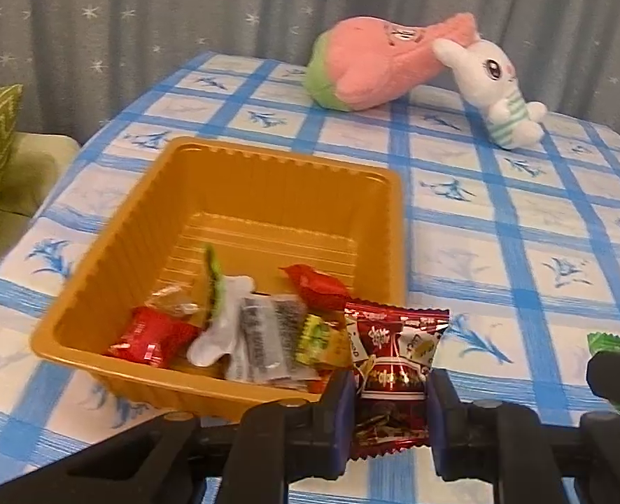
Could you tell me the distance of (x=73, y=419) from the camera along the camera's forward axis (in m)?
0.299

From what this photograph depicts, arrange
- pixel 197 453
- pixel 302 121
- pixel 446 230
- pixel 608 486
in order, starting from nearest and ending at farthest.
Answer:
pixel 608 486 < pixel 197 453 < pixel 446 230 < pixel 302 121

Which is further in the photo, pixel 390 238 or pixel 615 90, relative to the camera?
pixel 615 90

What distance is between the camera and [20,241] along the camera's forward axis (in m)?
0.422

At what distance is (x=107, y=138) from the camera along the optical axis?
1.921 ft

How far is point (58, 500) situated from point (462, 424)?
0.251 ft

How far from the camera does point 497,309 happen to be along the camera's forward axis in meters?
0.425

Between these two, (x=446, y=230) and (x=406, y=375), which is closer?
(x=406, y=375)

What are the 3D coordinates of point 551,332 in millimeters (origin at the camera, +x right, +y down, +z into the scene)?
(203, 69, 407)

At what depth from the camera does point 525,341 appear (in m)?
0.396

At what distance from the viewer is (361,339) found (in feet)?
0.521

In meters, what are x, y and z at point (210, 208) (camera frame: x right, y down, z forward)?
(-0.094, -0.040, 0.486)

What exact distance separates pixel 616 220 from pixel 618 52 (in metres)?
0.484

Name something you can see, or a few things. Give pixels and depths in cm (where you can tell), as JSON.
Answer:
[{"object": "white rabbit plush", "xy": [497, 89], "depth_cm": 63.4}, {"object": "pink plush toy", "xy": [385, 65], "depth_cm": 65.3}, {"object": "green candy", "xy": [609, 346]}]

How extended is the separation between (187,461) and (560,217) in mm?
566

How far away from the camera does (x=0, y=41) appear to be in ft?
3.137

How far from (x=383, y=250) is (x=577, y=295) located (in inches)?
8.44

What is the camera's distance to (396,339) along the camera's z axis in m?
0.157
